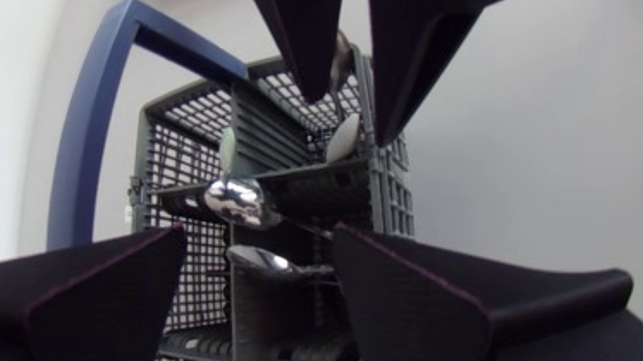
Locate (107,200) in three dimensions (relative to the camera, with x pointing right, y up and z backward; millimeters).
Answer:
(-240, -27, -394)

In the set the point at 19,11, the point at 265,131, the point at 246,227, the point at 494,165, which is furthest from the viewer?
the point at 19,11

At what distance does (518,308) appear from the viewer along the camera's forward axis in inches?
1.72

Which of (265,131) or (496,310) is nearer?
(496,310)

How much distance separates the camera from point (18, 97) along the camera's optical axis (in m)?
0.487

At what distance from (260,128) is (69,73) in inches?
18.08

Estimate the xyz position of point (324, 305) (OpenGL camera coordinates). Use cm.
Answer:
(0.4, -8.9, -26.9)

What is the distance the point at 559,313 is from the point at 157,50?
0.164m

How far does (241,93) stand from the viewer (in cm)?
20.5

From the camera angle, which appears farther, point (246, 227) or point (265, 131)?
point (265, 131)

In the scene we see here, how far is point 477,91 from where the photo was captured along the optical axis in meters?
0.275

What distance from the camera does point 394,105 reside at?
123 mm

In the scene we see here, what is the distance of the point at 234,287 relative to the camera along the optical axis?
0.181 meters

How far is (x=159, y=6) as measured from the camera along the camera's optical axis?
1.424 feet

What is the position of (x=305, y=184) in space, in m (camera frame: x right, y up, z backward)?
(-0.008, -0.002, -0.202)

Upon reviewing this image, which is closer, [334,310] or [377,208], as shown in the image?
[377,208]

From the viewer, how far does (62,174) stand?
0.103 meters

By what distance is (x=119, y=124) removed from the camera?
0.411 metres

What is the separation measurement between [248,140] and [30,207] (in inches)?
18.51

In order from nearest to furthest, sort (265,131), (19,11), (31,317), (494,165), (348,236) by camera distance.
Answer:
(31,317), (348,236), (265,131), (494,165), (19,11)

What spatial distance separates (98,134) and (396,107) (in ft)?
0.317

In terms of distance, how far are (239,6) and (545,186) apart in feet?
1.111

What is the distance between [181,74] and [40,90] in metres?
0.350
